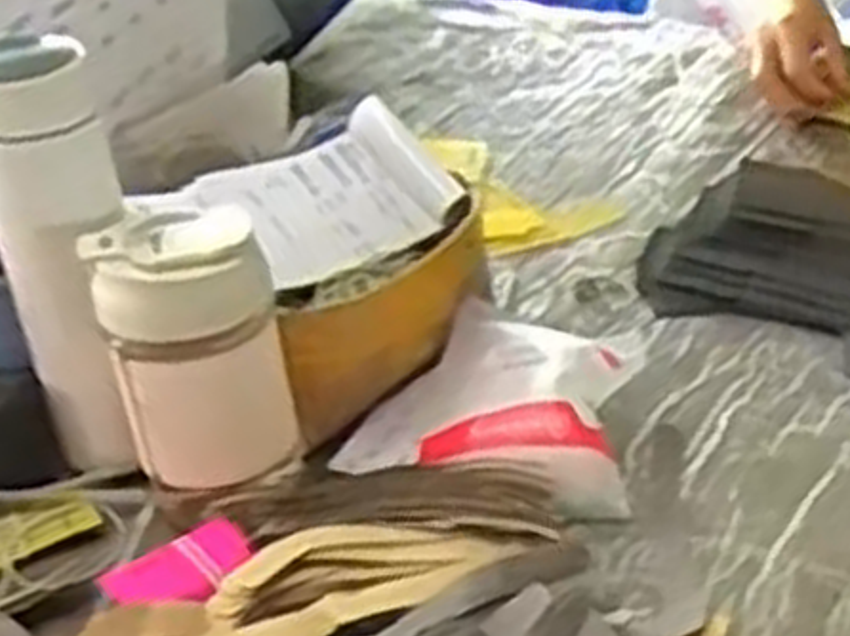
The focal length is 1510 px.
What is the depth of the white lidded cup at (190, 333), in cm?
76.4
